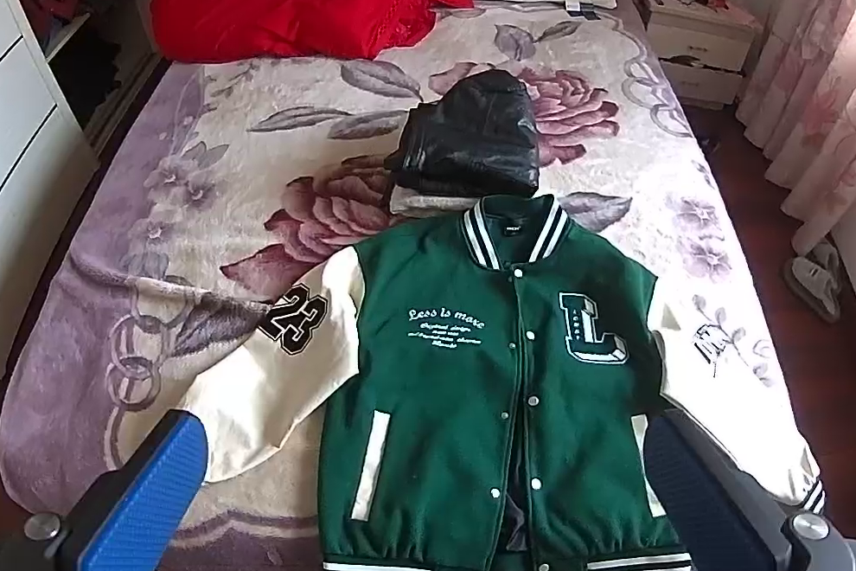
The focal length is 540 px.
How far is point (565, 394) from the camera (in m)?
0.735
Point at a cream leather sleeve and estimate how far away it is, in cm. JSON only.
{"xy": [252, 398], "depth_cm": 73.4}
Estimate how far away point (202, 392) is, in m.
0.711
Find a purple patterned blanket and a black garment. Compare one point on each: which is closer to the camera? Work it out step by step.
Purple patterned blanket: pixel (247, 172), depth ≈ 104.2 cm
Black garment: pixel (469, 144), depth ≈ 87.7 cm
Compare the depths: 87.7 < 104.2
Closer: black garment
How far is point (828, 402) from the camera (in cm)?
115.2
